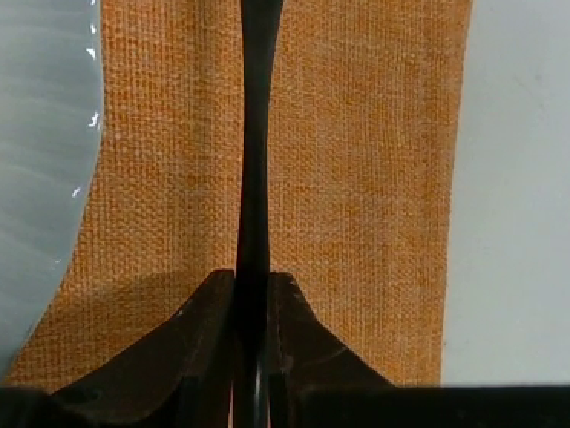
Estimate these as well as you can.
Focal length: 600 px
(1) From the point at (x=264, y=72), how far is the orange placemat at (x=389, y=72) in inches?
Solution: 2.5
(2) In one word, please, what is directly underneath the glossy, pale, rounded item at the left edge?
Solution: Cloth
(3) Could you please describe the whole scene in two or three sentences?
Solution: A dark gripper at the bottom of the view is closed around a long, thin, dark object that runs up to the top edge. Behind it is an orange woven cloth on a white surface. A glossy, pale grey, rounded dish-like item is partly visible on the left.
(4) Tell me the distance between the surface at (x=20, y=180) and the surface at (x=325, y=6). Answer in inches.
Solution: 4.4
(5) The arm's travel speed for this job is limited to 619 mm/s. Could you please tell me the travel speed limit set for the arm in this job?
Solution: The arm's travel speed is limited to 619 mm/s.
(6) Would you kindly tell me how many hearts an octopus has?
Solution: An octopus has three hearts.
